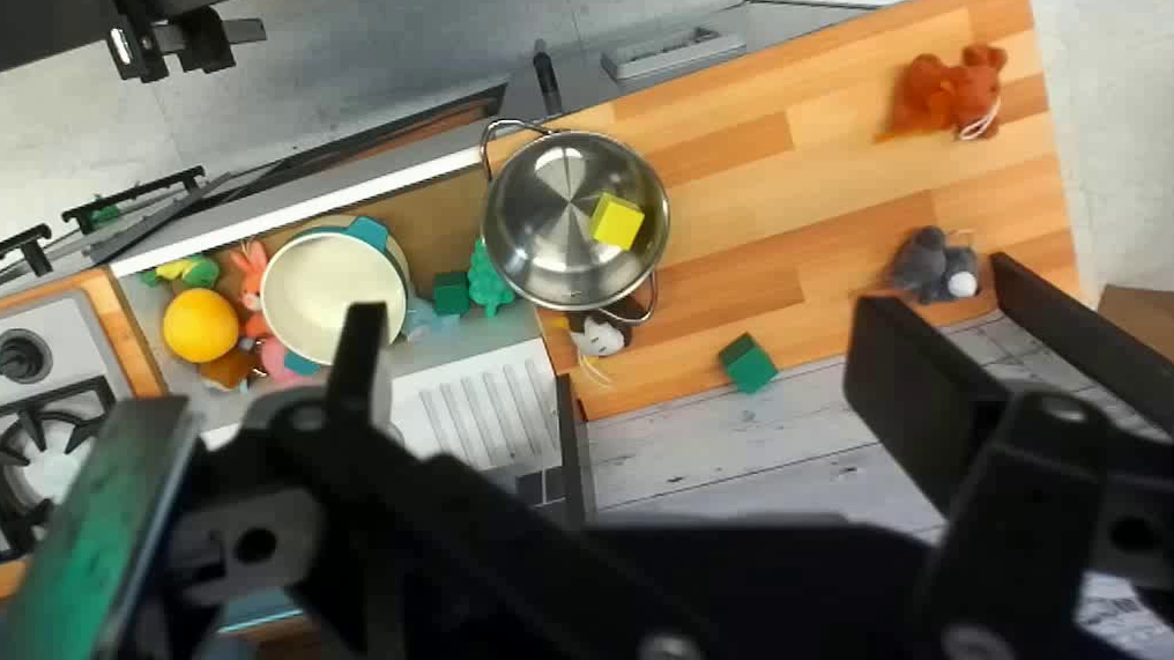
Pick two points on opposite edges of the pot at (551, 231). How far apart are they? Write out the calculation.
Actual size ≈ 13.5 cm
Edges: (575, 132), (575, 311)
Apparent size = 311 - 132 = 179 px
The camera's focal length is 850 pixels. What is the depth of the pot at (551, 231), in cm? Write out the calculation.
Distance from the camera = focal length · actual size / apparent size = 850 · 13.5 / 179 = 64.1 cm
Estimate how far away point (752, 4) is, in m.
1.149
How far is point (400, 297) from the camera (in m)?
0.728
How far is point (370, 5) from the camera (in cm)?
122.5
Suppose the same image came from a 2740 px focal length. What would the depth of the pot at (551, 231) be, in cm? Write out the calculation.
Distance from the camera = focal length · actual size / apparent size = 2740 · 13.5 / 179 = 206.6 cm
